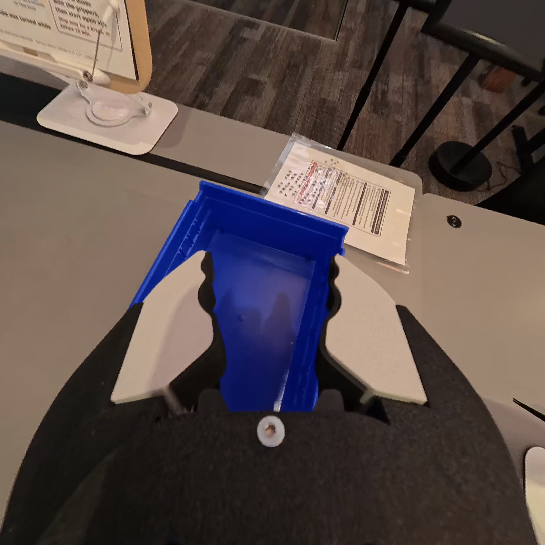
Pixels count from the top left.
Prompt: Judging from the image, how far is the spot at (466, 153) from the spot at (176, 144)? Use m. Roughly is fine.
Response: about 1.92 m

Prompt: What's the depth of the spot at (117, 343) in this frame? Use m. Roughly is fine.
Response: about 0.07 m

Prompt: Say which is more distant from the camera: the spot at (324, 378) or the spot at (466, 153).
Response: the spot at (466, 153)

